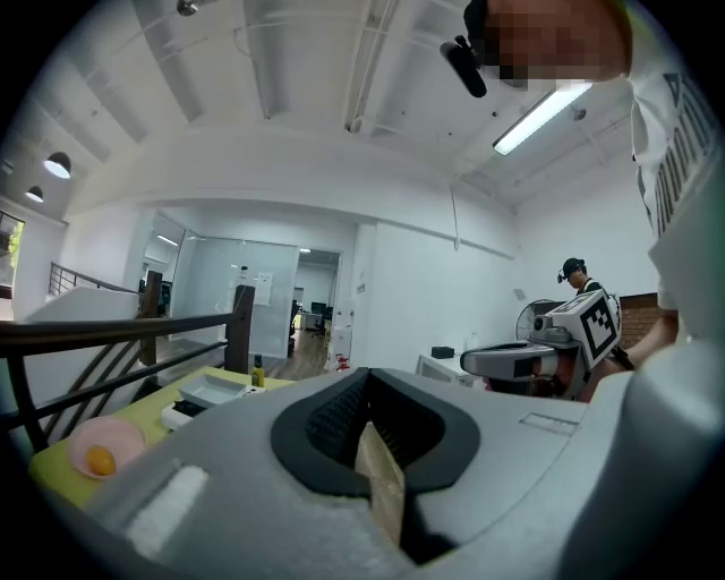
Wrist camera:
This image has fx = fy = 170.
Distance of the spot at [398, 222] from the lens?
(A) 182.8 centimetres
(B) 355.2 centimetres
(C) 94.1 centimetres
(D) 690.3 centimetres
(A)
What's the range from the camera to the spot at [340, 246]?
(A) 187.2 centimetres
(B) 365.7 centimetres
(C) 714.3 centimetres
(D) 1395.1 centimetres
(B)
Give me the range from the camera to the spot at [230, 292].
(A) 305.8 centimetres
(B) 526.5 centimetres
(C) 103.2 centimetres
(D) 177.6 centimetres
(A)
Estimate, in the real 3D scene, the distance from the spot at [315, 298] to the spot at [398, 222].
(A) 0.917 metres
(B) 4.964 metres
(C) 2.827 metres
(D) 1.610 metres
(B)
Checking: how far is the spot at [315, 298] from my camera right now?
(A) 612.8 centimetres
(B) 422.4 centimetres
(A)
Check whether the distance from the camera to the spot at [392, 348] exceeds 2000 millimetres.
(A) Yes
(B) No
(B)
